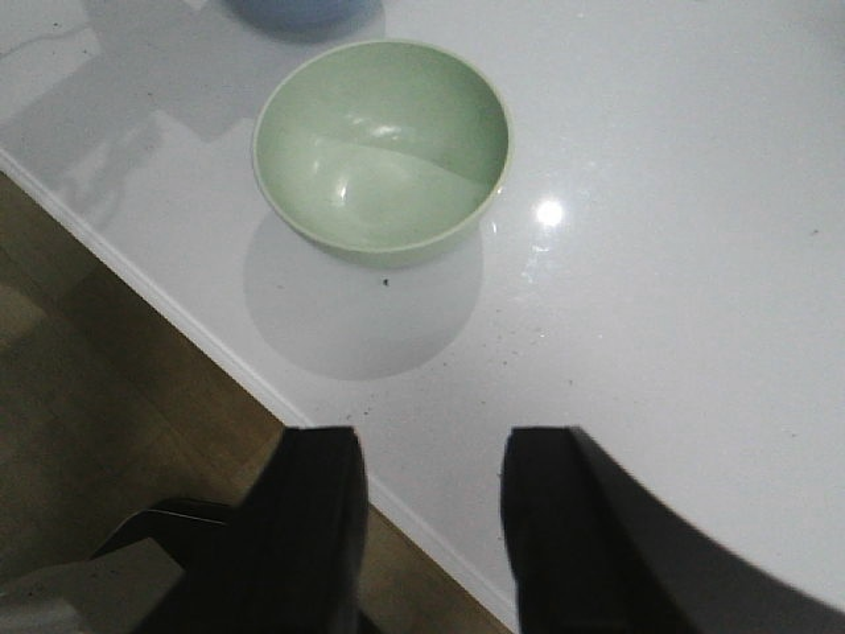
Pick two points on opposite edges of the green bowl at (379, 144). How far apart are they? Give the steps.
Actual size ≈ 12.7 cm
Edges: (278, 87), (482, 206)
Size in pixels = √((482 − 278)² + (206 − 87)²) = 236 px
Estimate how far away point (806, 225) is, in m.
0.375
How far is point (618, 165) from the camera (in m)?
0.395
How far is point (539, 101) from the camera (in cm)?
41.8
